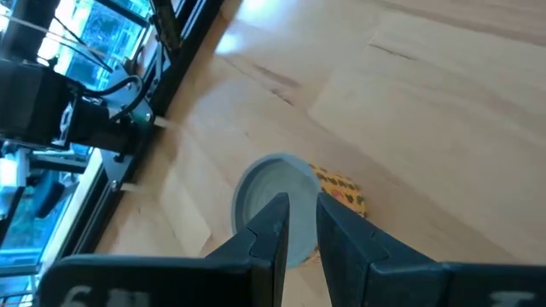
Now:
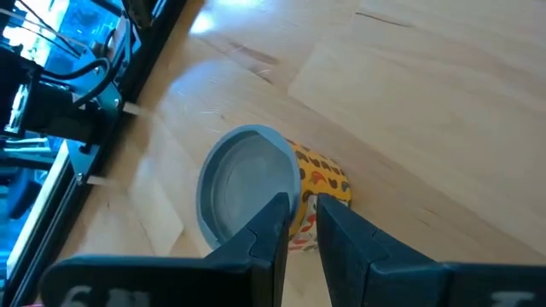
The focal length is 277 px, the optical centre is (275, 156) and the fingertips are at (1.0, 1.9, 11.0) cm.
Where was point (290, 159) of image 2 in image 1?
[313, 181]
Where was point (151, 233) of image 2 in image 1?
[180, 236]
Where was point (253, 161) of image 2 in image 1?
[280, 182]
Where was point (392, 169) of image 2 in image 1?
[402, 186]
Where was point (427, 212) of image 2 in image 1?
[433, 226]
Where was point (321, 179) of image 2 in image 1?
[339, 195]
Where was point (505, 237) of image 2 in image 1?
[502, 252]
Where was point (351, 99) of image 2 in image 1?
[365, 123]
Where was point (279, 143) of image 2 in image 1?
[303, 168]
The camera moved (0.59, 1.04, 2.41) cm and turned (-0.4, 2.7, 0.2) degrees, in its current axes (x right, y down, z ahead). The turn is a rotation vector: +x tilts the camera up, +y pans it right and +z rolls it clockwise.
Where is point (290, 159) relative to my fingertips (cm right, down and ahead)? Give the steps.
Match in image 1: (313, 181)
Lens distortion: small
With the camera's turn undone = (313, 181) rotated by (0.4, -2.7, -0.2) degrees = (300, 179)
Disparity in y = 179 − 159 = 20 px
Pixels from centre = 179 − 156 = 23 px
Depth = (focal length × move down − pixels from centre × move ahead) / disparity = (277 × 1.04 − 23 × 2.41) / 20 = (288.08 − 55.43) / 20 = 232.65 / 20 = 11.6 cm
Right of the camera = (x − centre x) × depth / focal length = (290 − 275) × 11.6 / 277 = 0.6 cm
Down from the camera = (y − centre y) × depth / focal length = (159 − 156) × 11.6 / 277 = 0.1 cm
From the fingertips = (right, down, depth) − fingertips = (0.6, 0.1, 11.6) − (1.0, 1.9, 11.0) = (-0.4, -1.8, 0.6) cm
Would the fingertips close on that exact spot? maybe
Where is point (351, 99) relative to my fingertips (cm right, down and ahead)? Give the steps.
Match in image 1: (365, 123)
Lens distortion: small
With the camera's turn undone = (365, 123) rotated by (0.4, -2.7, -0.2) degrees = (351, 121)
Disparity in y = 121 − 99 = 22 px
Pixels from centre = 121 − 156 = -35 px
Depth = (focal length × move down − pixels from centre × move ahead) / disparity = (277 × 1.04 − (-35) × 2.41) / 22 = (288.08 − (-84.35)) / 22 = 372.43 / 22 = 16.9 cm
Right of the camera = (x − centre x) × depth / focal length = (351 − 275) × 16.9 / 277 = 4.6 cm
Down from the camera = (y − centre y) × depth / focal length = (99 − 156) × 16.9 / 277 = -3.5 cm
From the fingertips = (right, down, depth) − fingertips = (4.6, -3.5, 16.9) − (1.0, 1.9, 11.0) = (3.6, -5.4, 5.9) cm
Would the fingertips close on that exact spot? no
